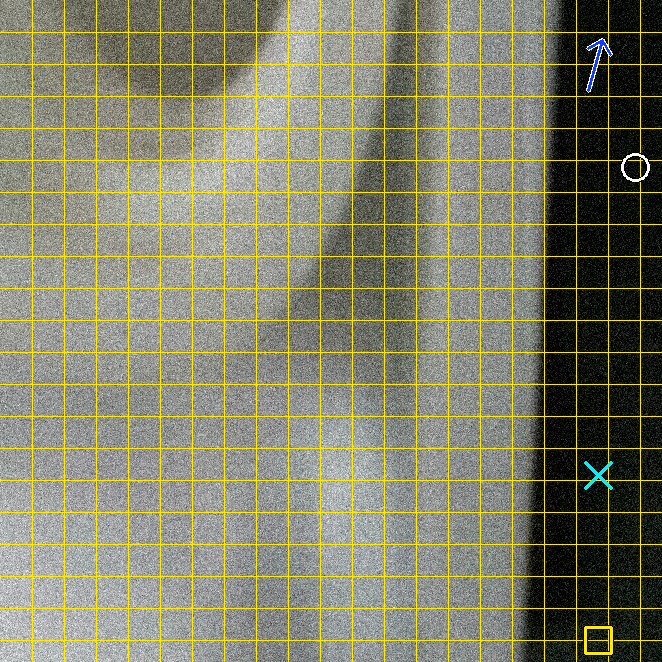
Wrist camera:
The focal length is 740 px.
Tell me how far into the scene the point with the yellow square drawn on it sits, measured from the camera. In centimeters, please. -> Around 9.2 centimeters.
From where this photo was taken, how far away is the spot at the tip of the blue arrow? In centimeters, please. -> Around 7.6 centimeters.
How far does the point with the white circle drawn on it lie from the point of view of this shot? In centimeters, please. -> Around 7.9 centimeters.
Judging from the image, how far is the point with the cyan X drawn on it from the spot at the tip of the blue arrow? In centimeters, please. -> Around 2.9 centimeters.
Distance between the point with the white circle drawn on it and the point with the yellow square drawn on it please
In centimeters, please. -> Around 3.5 centimeters.
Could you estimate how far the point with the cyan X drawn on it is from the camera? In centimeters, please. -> Around 8.7 centimeters.
